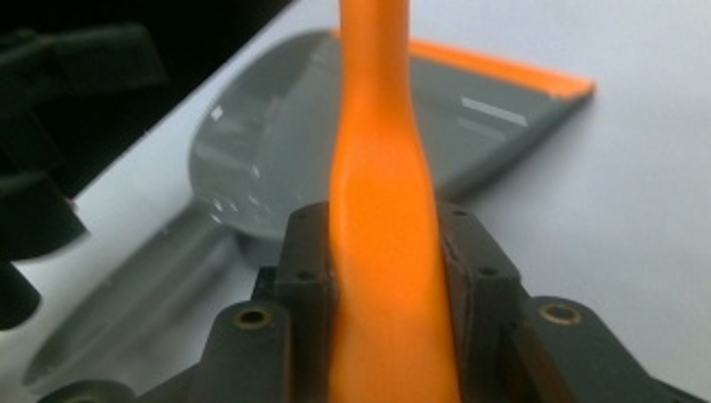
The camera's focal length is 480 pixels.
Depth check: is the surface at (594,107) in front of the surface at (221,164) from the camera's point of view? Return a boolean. True
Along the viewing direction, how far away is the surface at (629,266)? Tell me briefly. Roughly 0.157 m.
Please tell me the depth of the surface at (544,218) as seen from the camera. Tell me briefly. Depth: 0.180 m.
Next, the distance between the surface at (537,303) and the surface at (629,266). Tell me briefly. They're about 0.105 m apart.
